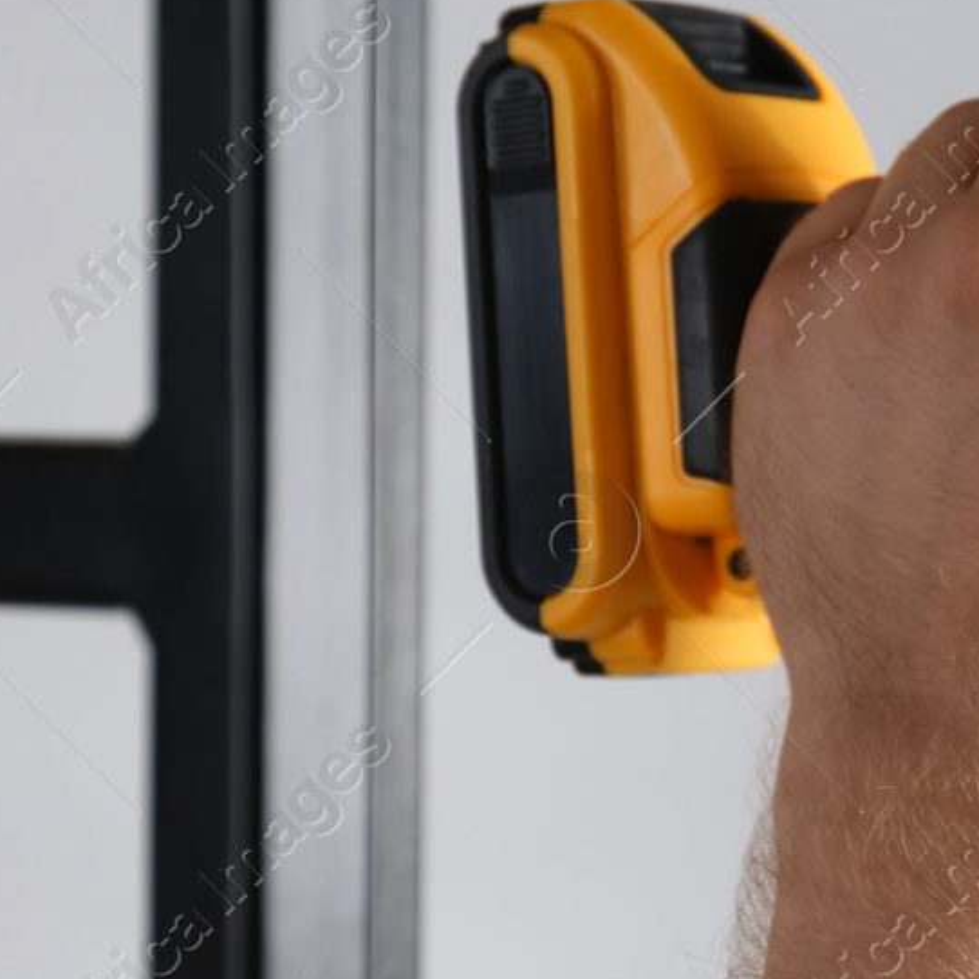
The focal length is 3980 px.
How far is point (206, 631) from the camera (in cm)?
45.5
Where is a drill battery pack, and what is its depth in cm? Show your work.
Position in the image: (627, 309)
Opposite edges: (604, 667), (645, 2)
Apparent size = sqrt((645 - 604)^2 + (667 - 2)^2) = 666 px
Real size ≈ 12.1 cm
Depth = focal length * real size / apparent size = 3980 * 12.1 / 666 = 72.3 cm
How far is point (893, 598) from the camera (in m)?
0.654
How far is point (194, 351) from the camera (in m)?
0.457
